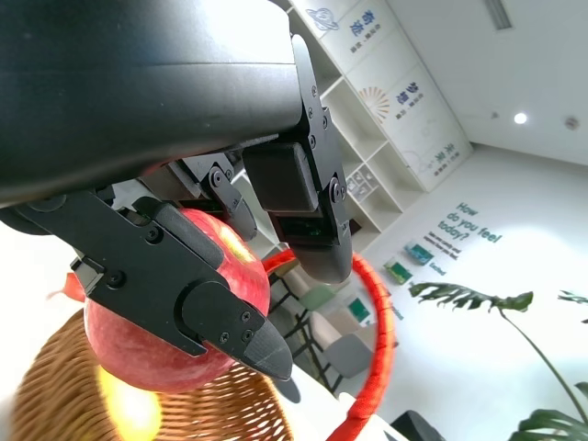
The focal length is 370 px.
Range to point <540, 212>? 2.97 m.
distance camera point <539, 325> 2.47 m.
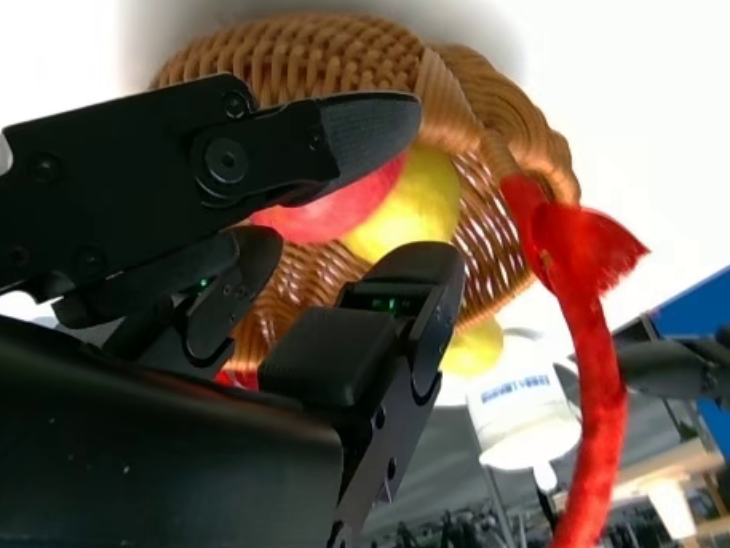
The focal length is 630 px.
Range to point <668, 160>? 0.42 m.
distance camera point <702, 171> 0.44 m.
